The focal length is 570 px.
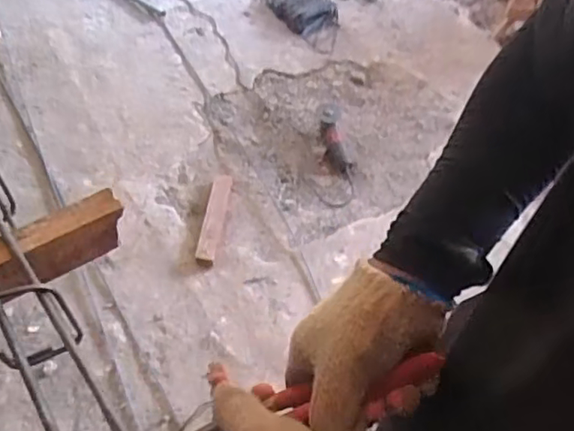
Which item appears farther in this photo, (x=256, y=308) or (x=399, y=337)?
(x=256, y=308)

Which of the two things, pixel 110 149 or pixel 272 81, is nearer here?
pixel 110 149

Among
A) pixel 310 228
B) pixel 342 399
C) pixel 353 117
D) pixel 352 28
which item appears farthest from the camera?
pixel 352 28

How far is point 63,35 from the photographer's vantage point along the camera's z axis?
2.295 meters

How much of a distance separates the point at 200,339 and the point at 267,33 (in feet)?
4.941

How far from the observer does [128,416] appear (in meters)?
1.428

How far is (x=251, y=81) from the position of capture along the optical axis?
94.88 inches

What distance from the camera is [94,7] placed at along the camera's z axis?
8.754 feet

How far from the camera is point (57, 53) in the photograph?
2201 mm

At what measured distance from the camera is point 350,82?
2.433 meters

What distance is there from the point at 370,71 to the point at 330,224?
2.945ft

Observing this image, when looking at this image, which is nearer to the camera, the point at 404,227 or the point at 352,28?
the point at 404,227

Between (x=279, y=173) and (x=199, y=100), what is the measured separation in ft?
1.482

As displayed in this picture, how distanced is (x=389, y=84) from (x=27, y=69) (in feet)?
4.848

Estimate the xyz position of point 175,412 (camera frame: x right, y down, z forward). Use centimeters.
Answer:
(-28.7, 50.7, 147.3)

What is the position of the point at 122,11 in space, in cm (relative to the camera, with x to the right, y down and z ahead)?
(-76.7, -95.1, 267.3)

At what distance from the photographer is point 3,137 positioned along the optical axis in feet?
6.590

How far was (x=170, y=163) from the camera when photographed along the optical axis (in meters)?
2.009

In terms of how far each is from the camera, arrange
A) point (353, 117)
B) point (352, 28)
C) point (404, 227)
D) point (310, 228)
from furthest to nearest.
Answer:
point (352, 28) > point (353, 117) > point (310, 228) > point (404, 227)

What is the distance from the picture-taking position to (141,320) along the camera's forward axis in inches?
62.92

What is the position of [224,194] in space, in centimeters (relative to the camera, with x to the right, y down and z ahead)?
(-21.1, -7.2, 194.7)

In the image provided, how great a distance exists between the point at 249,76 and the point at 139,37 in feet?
1.764

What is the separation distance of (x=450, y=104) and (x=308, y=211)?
0.832 meters
